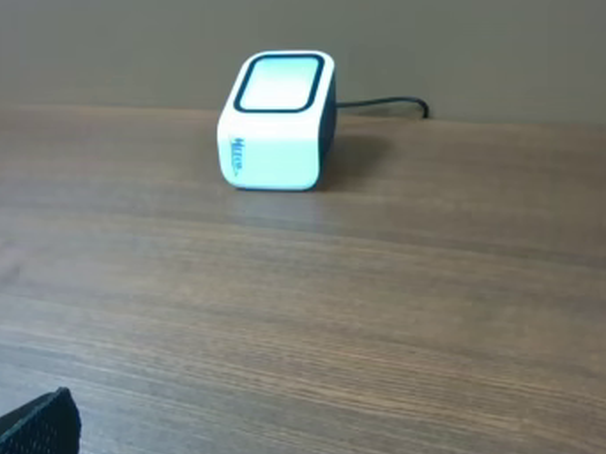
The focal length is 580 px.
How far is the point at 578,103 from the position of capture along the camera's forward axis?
1.743ft

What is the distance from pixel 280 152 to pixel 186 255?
0.114 metres

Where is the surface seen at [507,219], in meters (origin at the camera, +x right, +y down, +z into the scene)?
(0.154, -0.005, 0.419)

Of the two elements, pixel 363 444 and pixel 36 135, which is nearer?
pixel 363 444

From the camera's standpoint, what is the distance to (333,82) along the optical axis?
20.16 inches

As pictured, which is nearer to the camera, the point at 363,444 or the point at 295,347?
the point at 363,444

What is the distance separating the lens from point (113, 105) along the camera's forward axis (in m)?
0.731

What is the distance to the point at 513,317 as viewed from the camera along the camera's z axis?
1.096ft

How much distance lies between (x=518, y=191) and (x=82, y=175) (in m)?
0.405

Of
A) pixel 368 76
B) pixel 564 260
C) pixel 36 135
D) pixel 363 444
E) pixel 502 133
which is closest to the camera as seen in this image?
pixel 363 444

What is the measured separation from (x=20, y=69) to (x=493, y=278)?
0.658 metres

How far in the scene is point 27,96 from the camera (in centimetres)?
77.2

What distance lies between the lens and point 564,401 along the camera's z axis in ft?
0.915

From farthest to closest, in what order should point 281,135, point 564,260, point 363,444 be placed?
point 281,135
point 564,260
point 363,444

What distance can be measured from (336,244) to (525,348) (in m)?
0.157

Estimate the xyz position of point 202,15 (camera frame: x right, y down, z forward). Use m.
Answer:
(-0.107, -0.228, 0.621)

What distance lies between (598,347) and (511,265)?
3.29 inches

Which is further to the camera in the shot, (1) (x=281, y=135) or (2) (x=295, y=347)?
(1) (x=281, y=135)

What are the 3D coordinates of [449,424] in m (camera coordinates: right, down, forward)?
(0.072, 0.097, 0.278)

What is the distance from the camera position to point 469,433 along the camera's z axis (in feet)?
0.894

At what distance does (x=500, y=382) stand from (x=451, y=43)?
364 millimetres

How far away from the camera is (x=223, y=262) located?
42.1 centimetres

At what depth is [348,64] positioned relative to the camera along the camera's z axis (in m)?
0.594
